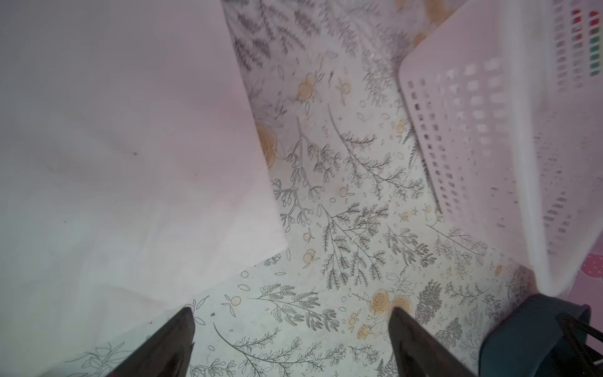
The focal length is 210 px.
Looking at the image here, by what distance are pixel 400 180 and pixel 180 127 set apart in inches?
8.73

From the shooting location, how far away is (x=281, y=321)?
20.1 centimetres

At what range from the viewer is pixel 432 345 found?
0.069m

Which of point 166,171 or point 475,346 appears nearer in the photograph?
point 166,171

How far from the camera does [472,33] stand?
0.128 meters

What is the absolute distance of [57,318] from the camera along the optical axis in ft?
0.438

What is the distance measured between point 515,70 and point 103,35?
23.4 cm

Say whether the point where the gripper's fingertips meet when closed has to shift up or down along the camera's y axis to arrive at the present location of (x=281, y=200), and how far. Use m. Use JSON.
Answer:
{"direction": "up", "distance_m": 0.049}

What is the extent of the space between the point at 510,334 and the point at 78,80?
634 mm

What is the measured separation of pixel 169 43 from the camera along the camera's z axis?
0.446ft

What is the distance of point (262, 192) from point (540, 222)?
0.683 ft

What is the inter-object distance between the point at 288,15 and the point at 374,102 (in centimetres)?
10.5

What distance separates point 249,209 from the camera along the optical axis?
0.173 metres

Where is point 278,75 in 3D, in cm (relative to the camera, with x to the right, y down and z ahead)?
(-1.1, -9.1, 16.7)

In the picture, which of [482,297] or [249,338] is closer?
[249,338]

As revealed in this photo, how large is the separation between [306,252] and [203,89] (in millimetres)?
151

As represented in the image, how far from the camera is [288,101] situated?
6.80 inches

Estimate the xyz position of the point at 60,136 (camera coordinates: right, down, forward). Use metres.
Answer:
(-0.135, -0.034, 0.122)

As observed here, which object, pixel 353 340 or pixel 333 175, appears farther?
pixel 353 340

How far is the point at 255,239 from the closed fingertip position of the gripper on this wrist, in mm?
92

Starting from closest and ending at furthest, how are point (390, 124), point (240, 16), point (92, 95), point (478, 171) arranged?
1. point (92, 95)
2. point (240, 16)
3. point (478, 171)
4. point (390, 124)

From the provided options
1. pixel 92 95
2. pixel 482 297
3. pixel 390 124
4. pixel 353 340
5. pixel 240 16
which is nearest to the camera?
pixel 92 95

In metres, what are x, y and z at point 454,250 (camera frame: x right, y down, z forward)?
(0.232, 0.070, 0.300)

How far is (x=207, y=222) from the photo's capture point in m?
0.161

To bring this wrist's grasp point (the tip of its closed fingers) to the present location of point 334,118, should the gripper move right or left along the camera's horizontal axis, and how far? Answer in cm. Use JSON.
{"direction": "right", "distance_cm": 3.8}

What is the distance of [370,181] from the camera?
0.220 m

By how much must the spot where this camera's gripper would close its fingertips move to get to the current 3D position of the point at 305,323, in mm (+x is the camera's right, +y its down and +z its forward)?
(14, 67, 119)
